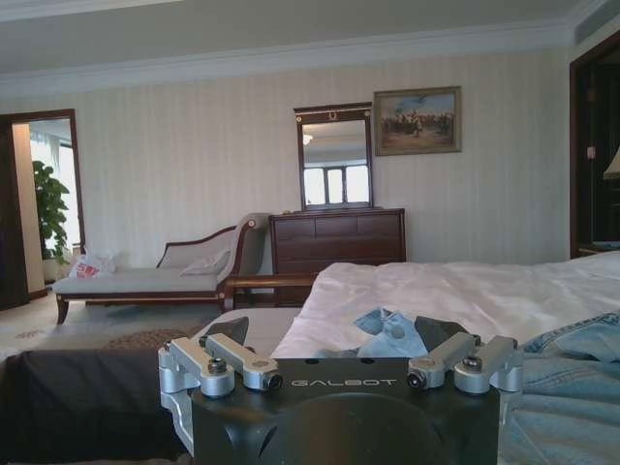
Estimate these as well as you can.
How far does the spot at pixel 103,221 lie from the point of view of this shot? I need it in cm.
About 396.7cm.
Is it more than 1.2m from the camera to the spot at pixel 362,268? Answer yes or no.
yes
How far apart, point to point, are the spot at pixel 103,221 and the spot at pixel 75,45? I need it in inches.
65.1in
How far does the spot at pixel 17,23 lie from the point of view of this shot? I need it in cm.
Its depth is about 290.1cm.
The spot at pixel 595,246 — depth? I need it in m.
I'd estimate 2.305m.
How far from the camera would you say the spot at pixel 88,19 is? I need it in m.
2.903m from the camera.
